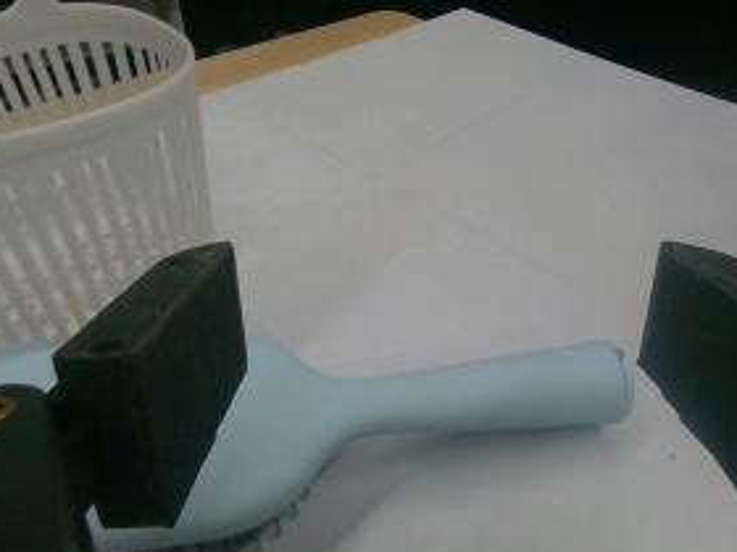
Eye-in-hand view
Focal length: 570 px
Based on the photo, the length of the brush handle seen at <561, 387> is estimated at 95 mm.
The brush handle seen at <561, 387> is roughly 21 mm across.
Measured from the camera, the basket seen at <32, 190> is 158 mm away.
Relative to the camera, the brush handle seen at <561, 387> sits at a depth of 187 mm.
